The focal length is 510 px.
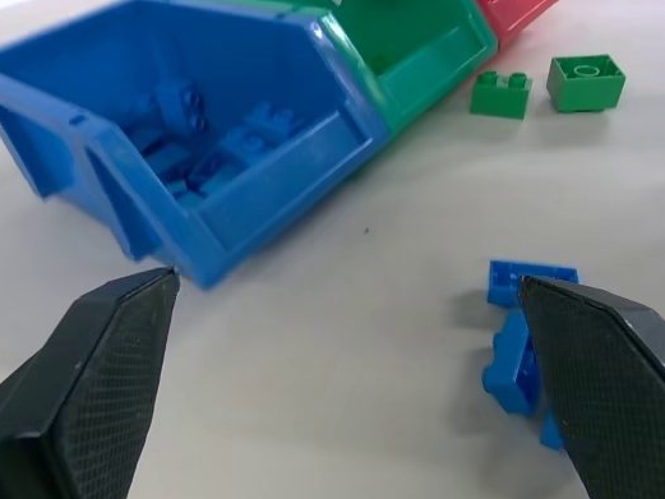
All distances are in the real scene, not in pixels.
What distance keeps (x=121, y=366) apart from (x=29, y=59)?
0.246 meters

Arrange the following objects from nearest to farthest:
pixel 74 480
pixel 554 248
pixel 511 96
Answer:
pixel 74 480 < pixel 554 248 < pixel 511 96

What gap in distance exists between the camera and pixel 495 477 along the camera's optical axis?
14.6 cm

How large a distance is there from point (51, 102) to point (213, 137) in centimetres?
12.2

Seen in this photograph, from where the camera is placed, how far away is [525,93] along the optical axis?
0.969 feet

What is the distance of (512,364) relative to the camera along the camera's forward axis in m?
0.164

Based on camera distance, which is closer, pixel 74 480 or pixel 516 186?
pixel 74 480

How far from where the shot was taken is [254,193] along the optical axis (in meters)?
0.201

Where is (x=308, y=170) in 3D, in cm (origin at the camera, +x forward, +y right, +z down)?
(21.9, -1.1, -3.4)

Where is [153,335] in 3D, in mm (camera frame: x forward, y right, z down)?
(87, -31, 15)

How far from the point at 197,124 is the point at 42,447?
0.919 ft

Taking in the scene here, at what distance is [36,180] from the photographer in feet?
0.863

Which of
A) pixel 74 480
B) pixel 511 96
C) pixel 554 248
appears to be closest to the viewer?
pixel 74 480

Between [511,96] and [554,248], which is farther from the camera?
[511,96]

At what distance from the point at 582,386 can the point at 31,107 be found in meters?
0.214

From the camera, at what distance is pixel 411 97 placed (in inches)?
10.50

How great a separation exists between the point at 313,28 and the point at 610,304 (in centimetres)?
19.7

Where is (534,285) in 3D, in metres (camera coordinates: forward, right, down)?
(0.100, 0.040, 0.007)

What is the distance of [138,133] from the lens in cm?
29.4

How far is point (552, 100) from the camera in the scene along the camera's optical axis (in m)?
0.316

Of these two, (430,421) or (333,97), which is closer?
(430,421)

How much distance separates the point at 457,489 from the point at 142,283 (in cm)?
11.1

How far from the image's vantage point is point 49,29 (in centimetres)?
25.4
